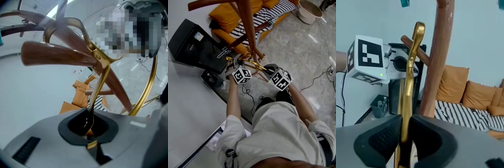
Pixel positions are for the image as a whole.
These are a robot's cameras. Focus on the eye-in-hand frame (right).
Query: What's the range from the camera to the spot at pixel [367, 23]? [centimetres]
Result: The spot at pixel [367, 23] sits about 63.7 cm away.
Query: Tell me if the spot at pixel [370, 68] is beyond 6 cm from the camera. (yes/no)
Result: Yes
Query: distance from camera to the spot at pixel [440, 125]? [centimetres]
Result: About 8.0 cm from the camera.
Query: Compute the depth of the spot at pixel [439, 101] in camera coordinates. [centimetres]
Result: The spot at pixel [439, 101] sits about 110.9 cm away.
